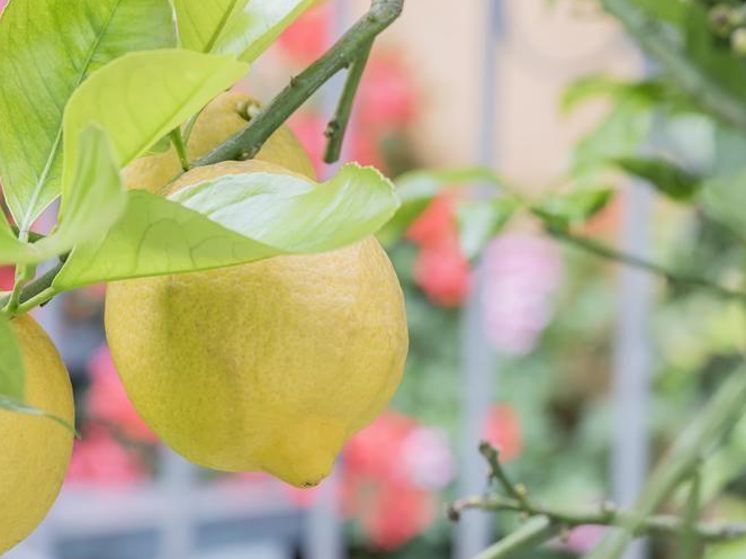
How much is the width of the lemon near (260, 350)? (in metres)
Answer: Around 0.067 metres, I'd say.
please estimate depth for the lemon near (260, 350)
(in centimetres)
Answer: 45.8 centimetres from the camera.
